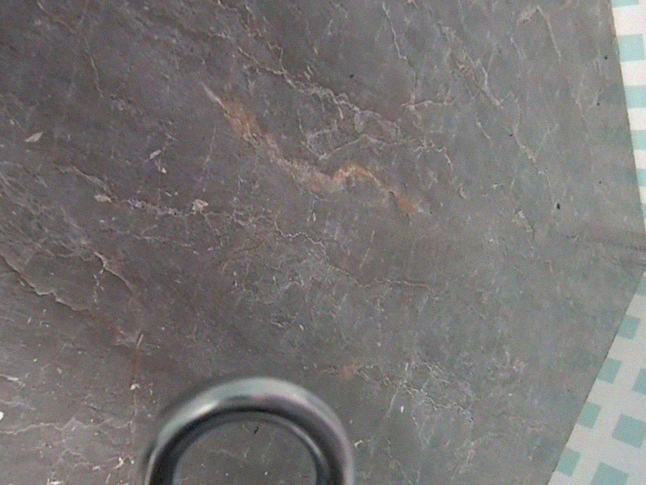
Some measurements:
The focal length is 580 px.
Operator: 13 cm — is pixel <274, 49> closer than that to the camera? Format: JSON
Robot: {"answer": false}
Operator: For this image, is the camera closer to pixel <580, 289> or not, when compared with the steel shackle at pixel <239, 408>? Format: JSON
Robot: {"answer": false}
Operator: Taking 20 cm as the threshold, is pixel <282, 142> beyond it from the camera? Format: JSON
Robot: {"answer": true}
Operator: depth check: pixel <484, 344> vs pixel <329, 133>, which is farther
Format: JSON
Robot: {"answer": "pixel <484, 344>"}
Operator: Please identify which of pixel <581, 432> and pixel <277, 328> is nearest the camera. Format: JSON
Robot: {"answer": "pixel <277, 328>"}
